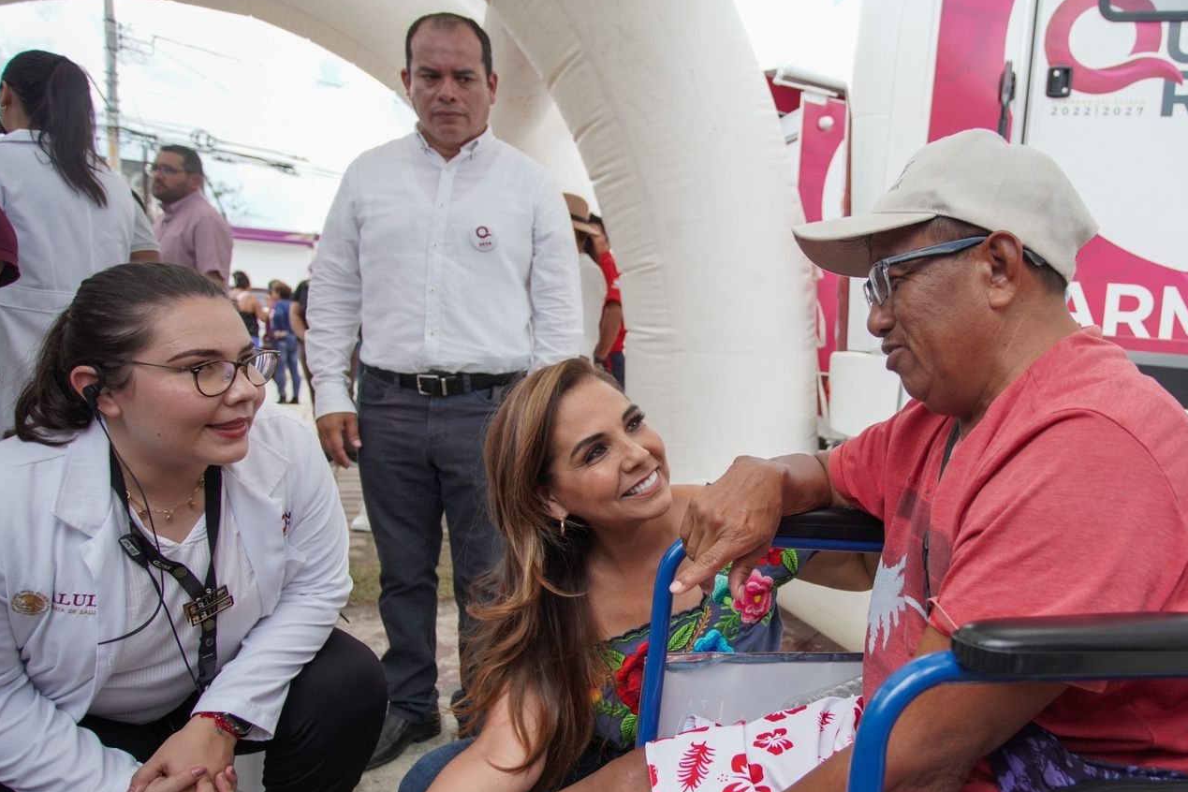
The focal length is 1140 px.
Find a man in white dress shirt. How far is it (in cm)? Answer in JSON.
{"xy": [432, 336], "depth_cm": 214.9}
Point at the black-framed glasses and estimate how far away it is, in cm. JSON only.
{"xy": [885, 281], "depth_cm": 114.2}
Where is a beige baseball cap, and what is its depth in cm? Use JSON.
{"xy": [968, 198], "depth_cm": 108.4}
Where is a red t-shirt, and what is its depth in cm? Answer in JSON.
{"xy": [1060, 545], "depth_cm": 95.7}
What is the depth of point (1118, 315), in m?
2.154
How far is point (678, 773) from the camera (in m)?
1.243
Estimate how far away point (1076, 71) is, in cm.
211.4
